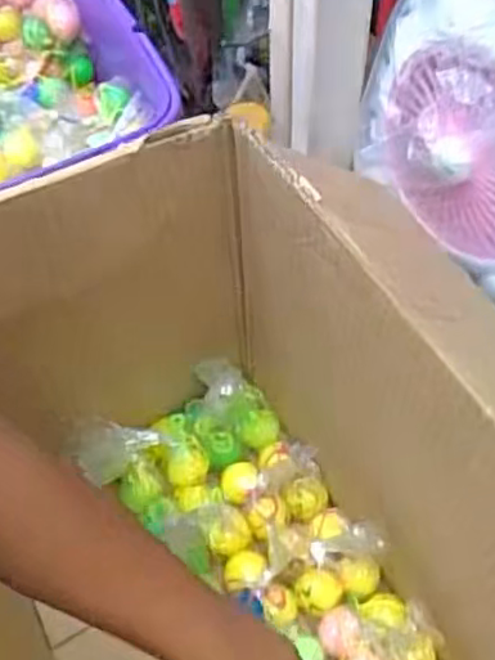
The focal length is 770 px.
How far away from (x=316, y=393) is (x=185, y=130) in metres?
0.329

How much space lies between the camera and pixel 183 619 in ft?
1.266

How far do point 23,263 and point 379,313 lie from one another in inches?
9.50

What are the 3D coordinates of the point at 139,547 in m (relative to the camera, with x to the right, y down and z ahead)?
(-0.052, 0.105, 0.377)

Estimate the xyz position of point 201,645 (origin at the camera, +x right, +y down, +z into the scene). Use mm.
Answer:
(-23, 158, 391)

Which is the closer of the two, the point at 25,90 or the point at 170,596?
the point at 170,596

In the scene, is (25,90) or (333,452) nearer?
(333,452)

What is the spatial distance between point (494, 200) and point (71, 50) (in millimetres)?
526

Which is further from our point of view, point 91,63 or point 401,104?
point 91,63

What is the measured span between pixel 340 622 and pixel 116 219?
0.363m

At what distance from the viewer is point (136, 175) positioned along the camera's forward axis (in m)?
0.484

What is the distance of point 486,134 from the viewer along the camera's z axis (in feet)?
1.857

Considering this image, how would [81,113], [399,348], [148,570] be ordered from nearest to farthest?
[148,570], [399,348], [81,113]

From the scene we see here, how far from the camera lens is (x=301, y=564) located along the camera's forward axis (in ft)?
2.097

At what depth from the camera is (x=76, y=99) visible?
2.771 ft

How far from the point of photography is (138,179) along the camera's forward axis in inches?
19.14

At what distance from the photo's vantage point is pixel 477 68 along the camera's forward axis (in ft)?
1.834

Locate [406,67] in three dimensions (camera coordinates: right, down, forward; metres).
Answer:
(0.133, -0.219, 0.632)

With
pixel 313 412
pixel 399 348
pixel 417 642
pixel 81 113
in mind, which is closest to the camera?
pixel 399 348

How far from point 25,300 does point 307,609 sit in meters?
0.335

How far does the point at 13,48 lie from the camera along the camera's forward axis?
2.913 ft

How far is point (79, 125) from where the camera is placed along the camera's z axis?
2.610 feet

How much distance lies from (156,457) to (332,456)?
0.180 metres
